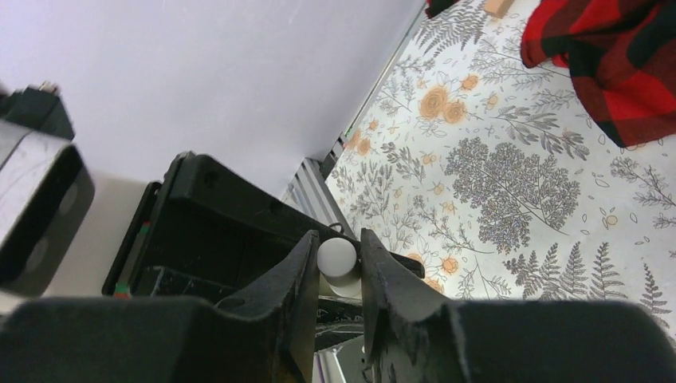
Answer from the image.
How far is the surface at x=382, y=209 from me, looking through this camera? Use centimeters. It's 50.3 centimeters away.
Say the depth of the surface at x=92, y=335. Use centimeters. Its depth is about 3.3 centimeters.
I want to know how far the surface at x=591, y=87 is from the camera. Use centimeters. 24.7 centimeters from the camera.
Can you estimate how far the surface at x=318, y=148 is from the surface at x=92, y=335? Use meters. About 0.688 meters.
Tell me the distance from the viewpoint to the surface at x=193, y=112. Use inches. Roughly 22.6 inches from the viewpoint.
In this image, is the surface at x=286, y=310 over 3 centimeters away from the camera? yes
